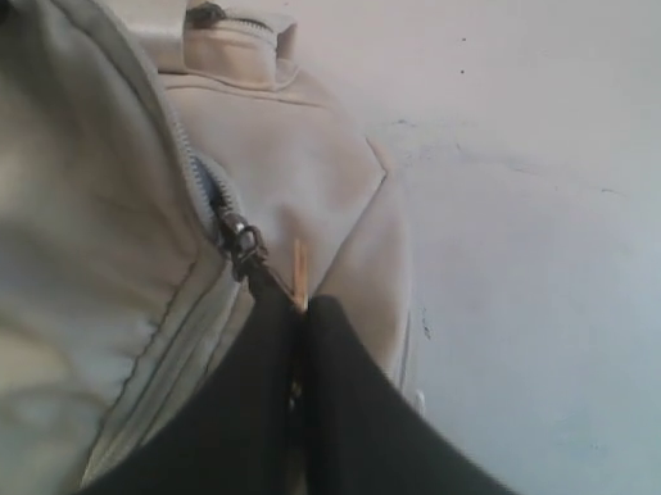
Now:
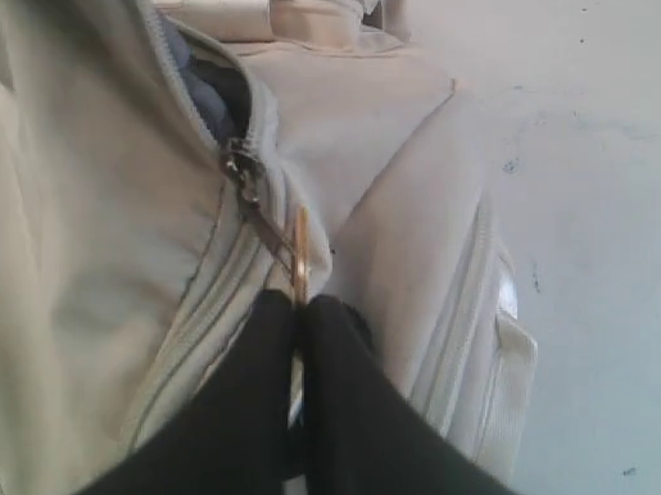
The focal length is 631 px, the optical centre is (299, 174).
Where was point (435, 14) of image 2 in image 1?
[315, 45]
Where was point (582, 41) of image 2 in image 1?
[462, 71]
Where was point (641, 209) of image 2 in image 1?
[527, 243]
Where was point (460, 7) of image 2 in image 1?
[340, 37]
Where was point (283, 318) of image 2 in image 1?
on the gripper
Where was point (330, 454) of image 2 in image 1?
on the gripper
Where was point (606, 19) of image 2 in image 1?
[485, 49]
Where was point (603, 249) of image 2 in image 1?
[493, 287]
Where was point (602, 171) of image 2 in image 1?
[488, 205]
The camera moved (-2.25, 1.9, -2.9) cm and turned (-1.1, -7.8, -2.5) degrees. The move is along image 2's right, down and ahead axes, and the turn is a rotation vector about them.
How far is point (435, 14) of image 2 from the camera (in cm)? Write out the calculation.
In image 1: (315, 45)
Lens distortion: small
With the camera's turn undone = (315, 45) rotated by (1.1, 7.8, 2.5) degrees = (408, 33)
Shift in x = 408 - 435 = -27 px
Pixels from centre = 408 - 299 = 109 px
Depth = (focal length · move right - pixels from centre · move ahead) / shift = (631 · (-2.25) - 109 · (-2.9)) / (-27) = (-1419.75 - (-316.1)) / (-27) = -1103.65 / (-27) = 40.9 cm
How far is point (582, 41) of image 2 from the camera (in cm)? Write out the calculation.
In image 1: (462, 71)
Lens distortion: small
With the camera's turn undone = (462, 71) rotated by (1.1, 7.8, 2.5) degrees = (563, 63)
Shift in y = 63 - 41 = 22 px
Pixels from centre = 63 - 174 = -111 px
Depth = (focal length · move down - pixels from centre · move ahead) / shift = (631 · 1.9 - (-111) · (-2.9)) / 22 = (1198.9 - 321.9) / 22 = 877 / 22 = 39.9 cm
